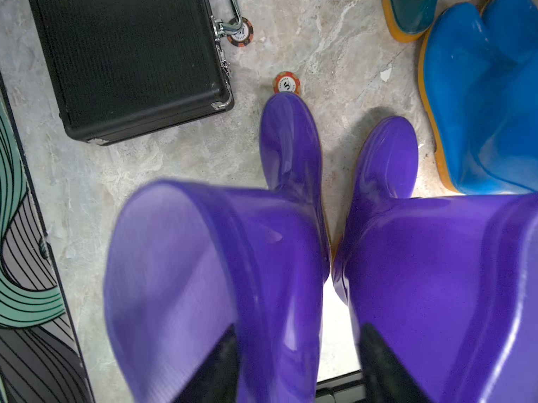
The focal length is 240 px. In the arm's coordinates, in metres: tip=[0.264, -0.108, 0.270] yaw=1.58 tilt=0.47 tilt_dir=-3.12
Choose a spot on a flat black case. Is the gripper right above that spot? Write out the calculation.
Flat black case: at (131, 54)
Where the gripper would land: (301, 231)
Offset right in the image ≈ -0.210 m
Offset up in the image ≈ 0.215 m
Image right, in the arm's axes = (cos(yaw), sin(yaw)) = (cos(1.58), sin(1.58)) = (-0.009, 1.000)
Image up, in the arm's axes = (-sin(yaw), cos(yaw)) = (-1.000, -0.009)
Move = offset right * image right + offset up * image up = -0.210 * (-0.009, 1.000) + 0.215 * (-1.000, -0.009) = (-0.213, -0.212) m
Goal = tip + move = (0.264, -0.108) + (-0.213, -0.212) = (0.051, -0.320) m
Length of the move = sqrt((-0.213)^2 + (-0.212)^2) = 0.301 m
Lined up (within 0.02 m)? 0.301 >= 0.02, so no
